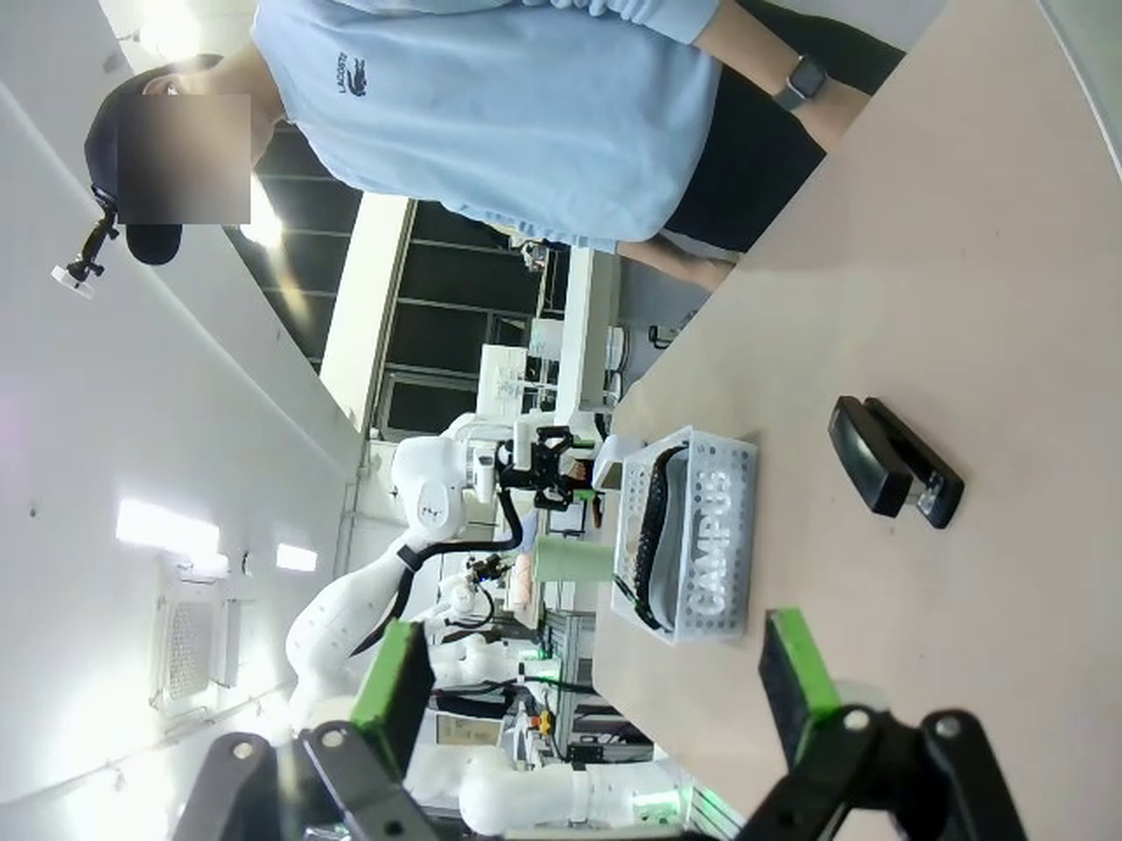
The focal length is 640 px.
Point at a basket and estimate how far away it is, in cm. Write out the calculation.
Location: (719, 605)
Opposite edges: (676, 642), (692, 427)
Span in the image = sqrt((692 - 676)^2 + (642 - 427)^2) = 216 px
Physical span ≈ 20.5 cm
Depth = focal length * physical span / span in the image = 640 * 20.5 / 216 = 60.7 cm
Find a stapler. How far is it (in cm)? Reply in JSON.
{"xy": [894, 459], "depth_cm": 32.3}
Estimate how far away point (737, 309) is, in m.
0.706
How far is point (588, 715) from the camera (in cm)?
245.0
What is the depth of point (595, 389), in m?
2.217
